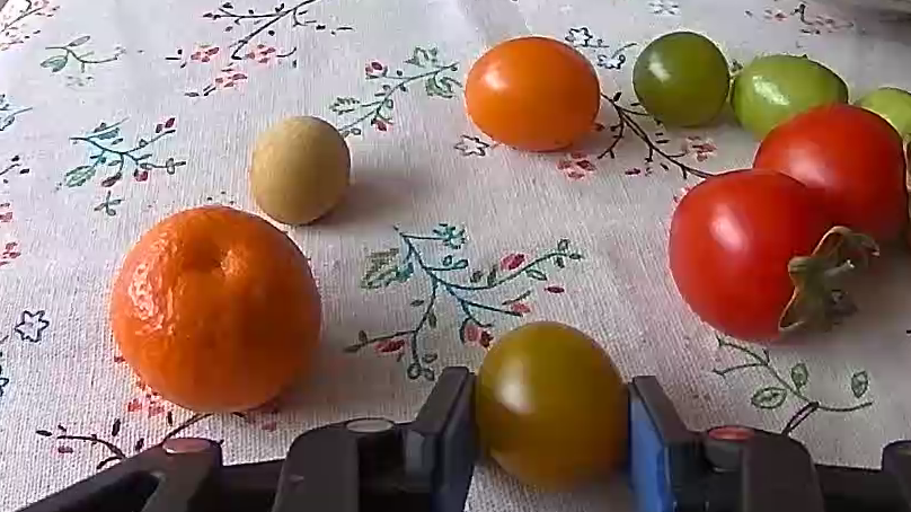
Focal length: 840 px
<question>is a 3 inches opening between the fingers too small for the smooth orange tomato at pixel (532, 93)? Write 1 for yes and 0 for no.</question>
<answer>0</answer>
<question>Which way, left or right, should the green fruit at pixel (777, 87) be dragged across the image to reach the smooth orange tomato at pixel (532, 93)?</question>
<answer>left</answer>
